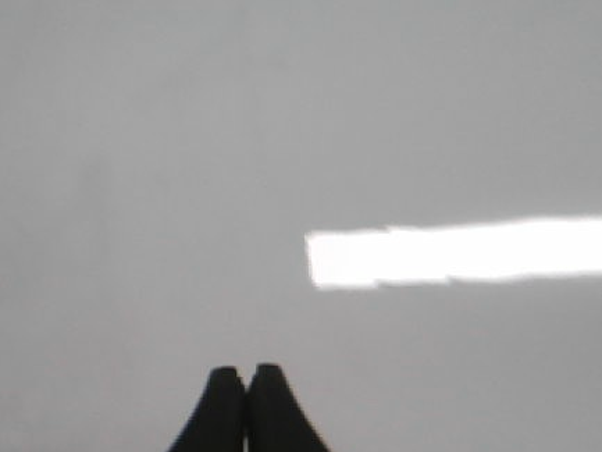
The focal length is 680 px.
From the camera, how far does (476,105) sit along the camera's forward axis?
0.282 m

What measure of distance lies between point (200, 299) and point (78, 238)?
0.068 meters

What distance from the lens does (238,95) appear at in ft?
1.030

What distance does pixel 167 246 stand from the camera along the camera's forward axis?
279 millimetres

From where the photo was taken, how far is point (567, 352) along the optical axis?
227mm

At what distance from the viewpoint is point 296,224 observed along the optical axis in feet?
0.892

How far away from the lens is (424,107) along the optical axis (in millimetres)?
287

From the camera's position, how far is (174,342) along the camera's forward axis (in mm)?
257

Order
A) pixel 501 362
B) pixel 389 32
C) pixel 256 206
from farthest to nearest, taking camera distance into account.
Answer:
pixel 389 32 > pixel 256 206 > pixel 501 362

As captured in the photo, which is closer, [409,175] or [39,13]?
[409,175]

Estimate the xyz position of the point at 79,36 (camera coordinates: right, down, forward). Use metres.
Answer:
(-0.119, -0.102, 0.361)

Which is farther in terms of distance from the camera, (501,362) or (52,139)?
(52,139)

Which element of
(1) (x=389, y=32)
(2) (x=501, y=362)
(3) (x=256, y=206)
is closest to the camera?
(2) (x=501, y=362)

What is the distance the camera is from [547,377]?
22.4 cm

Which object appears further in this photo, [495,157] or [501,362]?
[495,157]

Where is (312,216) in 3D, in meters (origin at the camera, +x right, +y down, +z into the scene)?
(0.004, -0.004, 0.272)

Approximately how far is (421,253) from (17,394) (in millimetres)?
164

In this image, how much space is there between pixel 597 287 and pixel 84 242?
0.200 m

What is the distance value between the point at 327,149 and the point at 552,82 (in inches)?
3.62

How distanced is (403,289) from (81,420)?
5.05 inches

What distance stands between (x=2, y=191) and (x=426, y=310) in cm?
20.4

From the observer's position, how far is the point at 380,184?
273mm

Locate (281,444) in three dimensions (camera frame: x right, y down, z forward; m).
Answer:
(-0.002, 0.027, 0.086)
